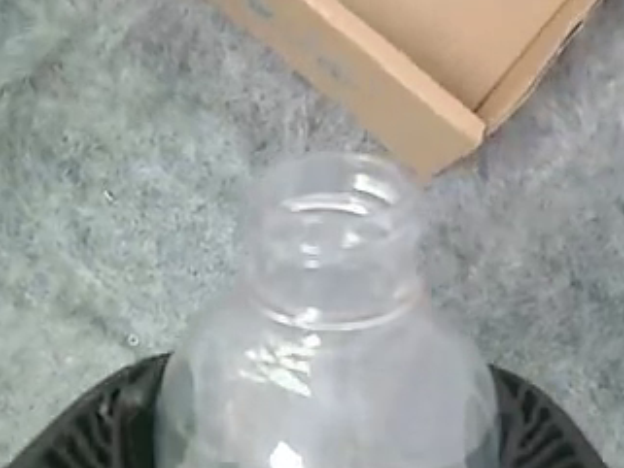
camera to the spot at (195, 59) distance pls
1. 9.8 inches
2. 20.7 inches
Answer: 1
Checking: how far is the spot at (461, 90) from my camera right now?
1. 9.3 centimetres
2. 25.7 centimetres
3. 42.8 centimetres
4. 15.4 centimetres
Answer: 2
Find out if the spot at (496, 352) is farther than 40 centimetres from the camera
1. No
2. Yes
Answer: 1
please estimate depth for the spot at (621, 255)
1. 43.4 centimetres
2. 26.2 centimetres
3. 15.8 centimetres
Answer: 2
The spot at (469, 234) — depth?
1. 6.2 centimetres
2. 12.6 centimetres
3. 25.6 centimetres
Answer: 3
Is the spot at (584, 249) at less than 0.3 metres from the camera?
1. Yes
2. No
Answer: 1
